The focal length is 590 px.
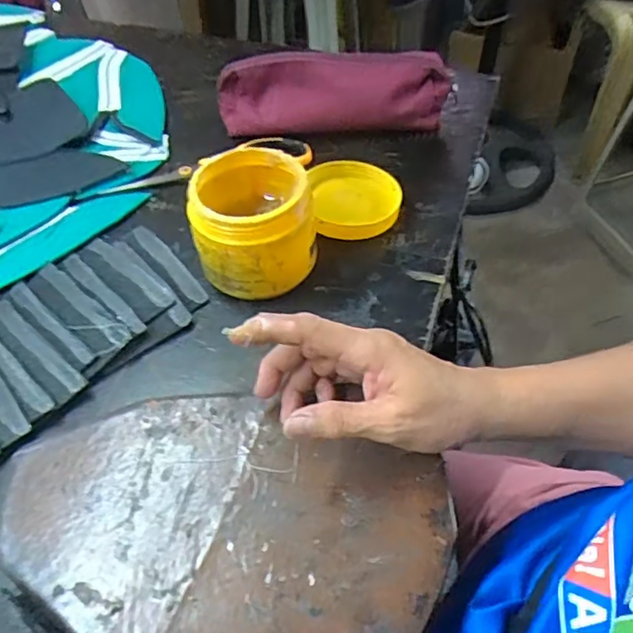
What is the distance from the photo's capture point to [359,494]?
0.355 m

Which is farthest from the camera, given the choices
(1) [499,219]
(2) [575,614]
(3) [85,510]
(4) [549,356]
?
(1) [499,219]

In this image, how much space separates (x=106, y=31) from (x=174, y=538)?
68.2 cm

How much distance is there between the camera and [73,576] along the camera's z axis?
328 millimetres

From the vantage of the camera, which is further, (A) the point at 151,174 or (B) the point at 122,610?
(A) the point at 151,174

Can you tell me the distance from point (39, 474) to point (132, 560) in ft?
0.291

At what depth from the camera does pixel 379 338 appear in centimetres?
33.8

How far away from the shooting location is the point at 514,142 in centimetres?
166.8

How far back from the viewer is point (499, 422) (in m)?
0.339

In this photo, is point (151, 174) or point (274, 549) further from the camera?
point (151, 174)

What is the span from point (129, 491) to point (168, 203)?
29.7cm

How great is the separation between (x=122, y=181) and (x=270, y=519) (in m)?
0.375

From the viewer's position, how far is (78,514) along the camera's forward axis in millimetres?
351

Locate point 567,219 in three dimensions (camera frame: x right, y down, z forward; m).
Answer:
(0.642, -0.246, 1.527)

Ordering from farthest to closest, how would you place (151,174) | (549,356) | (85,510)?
(549,356), (151,174), (85,510)

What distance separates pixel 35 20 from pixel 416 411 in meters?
0.749

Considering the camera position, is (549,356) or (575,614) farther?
(549,356)

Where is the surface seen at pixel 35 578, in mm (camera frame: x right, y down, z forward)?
(-158, 148, 328)

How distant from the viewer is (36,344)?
1.439 ft

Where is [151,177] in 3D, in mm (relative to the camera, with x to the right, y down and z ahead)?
(-162, -136, 580)

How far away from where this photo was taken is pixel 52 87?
61.6 cm

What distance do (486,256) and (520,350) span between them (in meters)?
0.284

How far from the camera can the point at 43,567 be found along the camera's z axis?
332 millimetres
